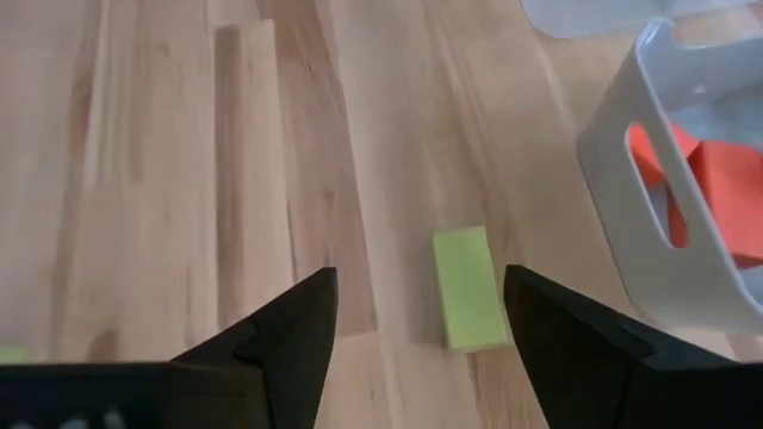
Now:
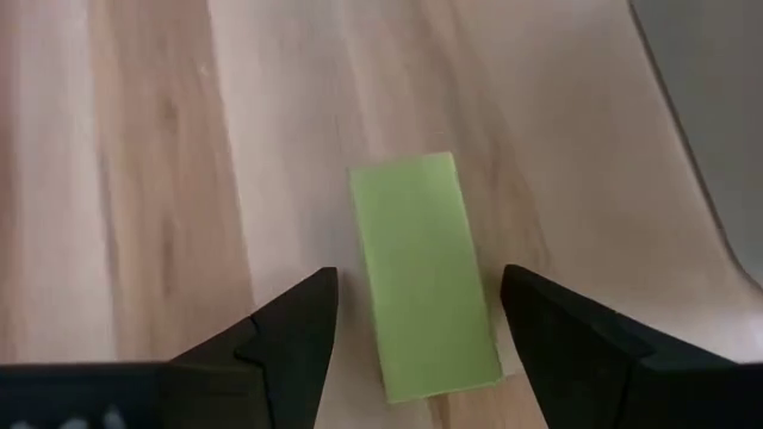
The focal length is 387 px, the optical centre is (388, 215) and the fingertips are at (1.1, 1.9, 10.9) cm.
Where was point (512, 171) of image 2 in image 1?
[515, 238]
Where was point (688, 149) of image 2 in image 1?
[608, 240]
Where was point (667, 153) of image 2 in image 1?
[597, 240]
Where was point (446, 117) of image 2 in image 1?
[480, 204]
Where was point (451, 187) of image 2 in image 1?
[484, 250]
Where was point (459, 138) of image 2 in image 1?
[487, 216]
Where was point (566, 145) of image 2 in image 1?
[544, 227]
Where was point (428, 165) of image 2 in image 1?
[471, 235]
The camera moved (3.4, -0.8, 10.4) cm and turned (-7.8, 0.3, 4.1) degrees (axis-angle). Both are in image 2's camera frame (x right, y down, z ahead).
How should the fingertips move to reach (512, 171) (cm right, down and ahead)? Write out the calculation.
Same point in image 1: (515, 238)
Lens distortion: small
Corrected for the turn = (515, 238) rotated by (7.8, -0.3, -4.1) degrees = (513, 176)
Shift in y = 176 - 171 = 5 px, too small to triangulate
Depth by eye ≈ 12.2 cm
Right of the camera = (x - centre x) · depth / focal length = (512 - 388) · 12.2 / 387 = 3.9 cm
Down from the camera = (y - centre y) · depth / focal length = (171 - 215) · 12.2 / 387 = -1.4 cm
Offset = (right, down, depth) - fingertips = (3.9, -1.4, 12.2) - (1.1, 1.9, 10.9) = (2.8, -3.3, 1.3) cm
Between the fingers? no
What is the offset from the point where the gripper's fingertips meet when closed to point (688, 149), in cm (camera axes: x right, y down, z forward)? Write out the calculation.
Same point in image 1: (608, 240)
Lens distortion: small
Corrected for the turn = (608, 240) rotated by (7.8, -0.3, -4.1) degrees = (605, 172)
Shift in x = 605 - 688 = -83 px
Pixels from centre = 605 - 388 = 217 px
Depth = (focal length · move right - pixels from centre · move ahead) / shift = (387 · 3.4 - 217 · 10.4) / (-83) = (1315.8 - 2256.8) / (-83) = -941 / (-83) = 11.3 cm
Right of the camera = (x - centre x) · depth / focal length = (688 - 388) · 11.3 / 387 = 8.8 cm
Down from the camera = (y - centre y) · depth / focal length = (149 - 215) · 11.3 / 387 = -1.9 cm
Offset = (right, down, depth) - fingertips = (8.8, -1.9, 11.3) - (1.1, 1.9, 10.9) = (7.7, -3.8, 0.4) cm
Between the fingers? no
